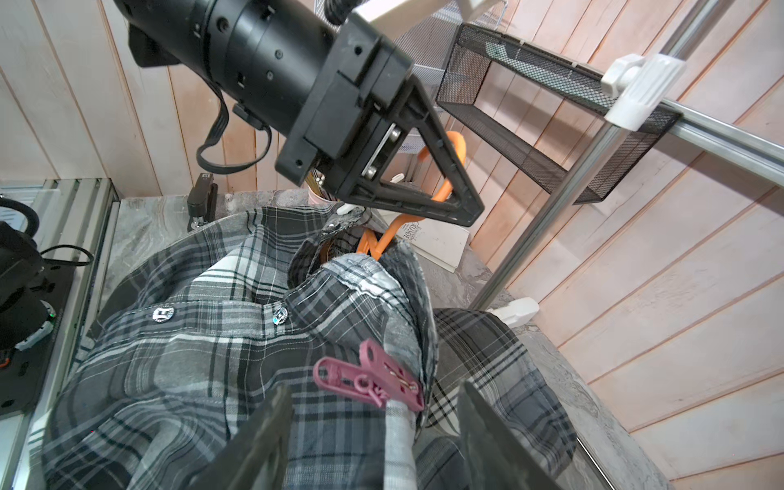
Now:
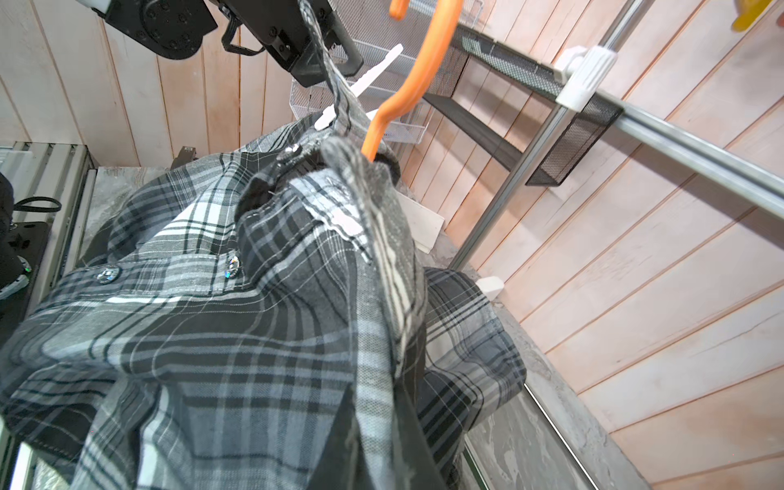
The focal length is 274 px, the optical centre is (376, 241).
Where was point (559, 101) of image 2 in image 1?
[610, 118]
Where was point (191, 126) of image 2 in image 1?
[208, 152]
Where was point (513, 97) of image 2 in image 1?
[543, 101]
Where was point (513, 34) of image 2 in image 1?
[541, 33]
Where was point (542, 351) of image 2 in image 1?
[586, 381]
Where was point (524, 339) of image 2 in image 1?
[564, 367]
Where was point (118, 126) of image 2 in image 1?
[139, 158]
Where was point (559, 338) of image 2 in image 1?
[604, 367]
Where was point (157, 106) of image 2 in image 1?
[174, 135]
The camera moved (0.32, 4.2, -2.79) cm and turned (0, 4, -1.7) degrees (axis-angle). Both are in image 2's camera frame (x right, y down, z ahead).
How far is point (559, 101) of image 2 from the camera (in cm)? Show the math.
Same point in image 1: (610, 118)
Lens distortion: small, but non-square pixels can throw off triangulation
Depth ≈ 29.4 cm
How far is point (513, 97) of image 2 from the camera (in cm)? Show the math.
Same point in image 1: (543, 101)
Lens distortion: small, but non-square pixels can throw off triangulation
Depth ≈ 59.6 cm
